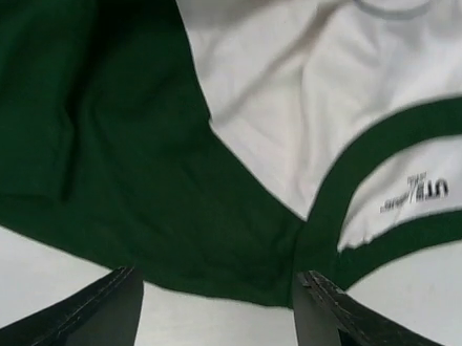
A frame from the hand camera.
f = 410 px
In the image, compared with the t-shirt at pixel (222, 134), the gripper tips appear lower.
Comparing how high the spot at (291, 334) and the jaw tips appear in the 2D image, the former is lower.
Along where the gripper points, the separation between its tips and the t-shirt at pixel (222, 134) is 12.0 centimeters.
